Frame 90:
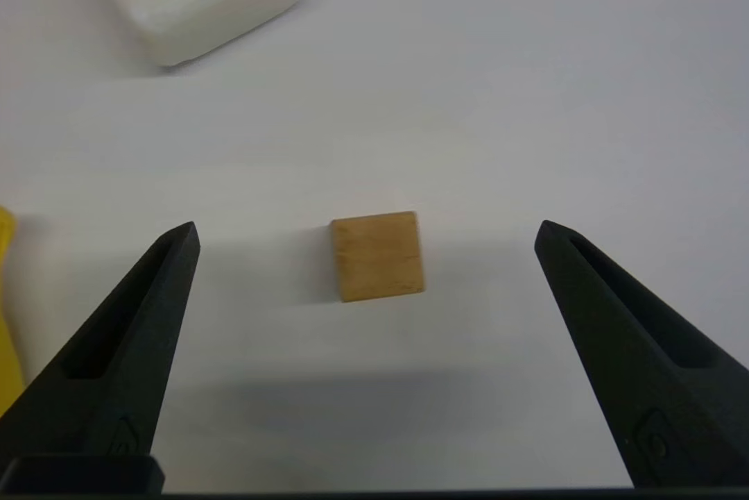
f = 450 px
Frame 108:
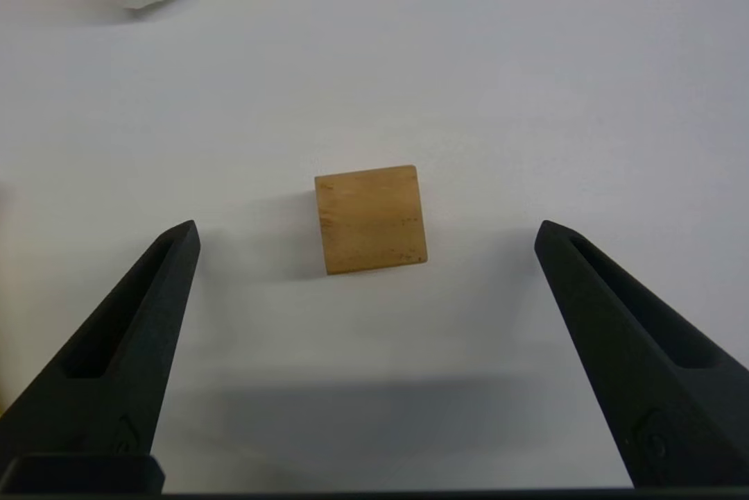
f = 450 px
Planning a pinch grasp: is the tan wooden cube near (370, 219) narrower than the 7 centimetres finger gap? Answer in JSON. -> {"answer": true}
